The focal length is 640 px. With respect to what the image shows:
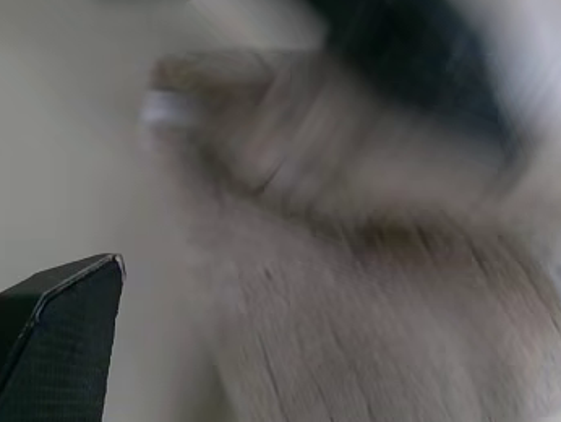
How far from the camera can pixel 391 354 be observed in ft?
0.61

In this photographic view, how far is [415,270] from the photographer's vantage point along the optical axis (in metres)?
0.21

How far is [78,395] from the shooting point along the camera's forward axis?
0.08 metres

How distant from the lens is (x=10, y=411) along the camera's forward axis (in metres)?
0.06

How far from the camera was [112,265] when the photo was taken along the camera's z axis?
0.10 m

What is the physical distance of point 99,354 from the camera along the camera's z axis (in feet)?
0.30

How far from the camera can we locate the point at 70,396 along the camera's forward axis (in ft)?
0.26

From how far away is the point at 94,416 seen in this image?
8.8cm
